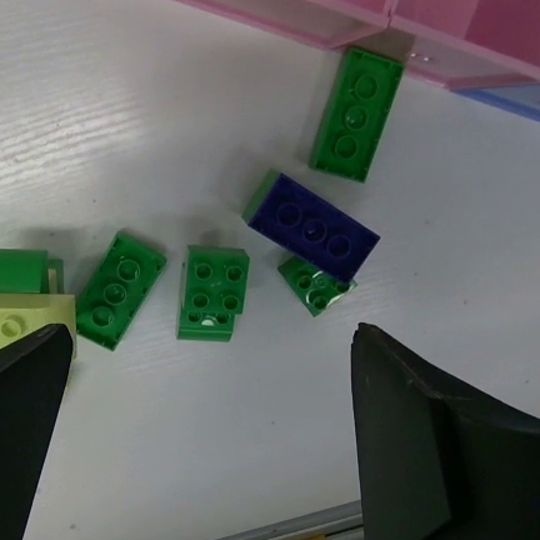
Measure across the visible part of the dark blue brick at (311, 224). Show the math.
True span ≈ 3.2 cm
Edge pixels: (294, 253), (327, 201)
Span in pixels = √((327 − 294)² + (253 − 201)²) = 62 px
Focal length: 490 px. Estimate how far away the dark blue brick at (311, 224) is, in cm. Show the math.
Depth = focal length × true span ÷ span in pixels = 490 × 3.2 ÷ 62 = 25.3 cm
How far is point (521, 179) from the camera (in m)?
0.293
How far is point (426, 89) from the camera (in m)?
0.270
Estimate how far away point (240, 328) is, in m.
0.304
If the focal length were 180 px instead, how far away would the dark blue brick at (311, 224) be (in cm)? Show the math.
Depth = focal length × true span ÷ span in pixels = 180 × 3.2 ÷ 62 = 9.3 cm
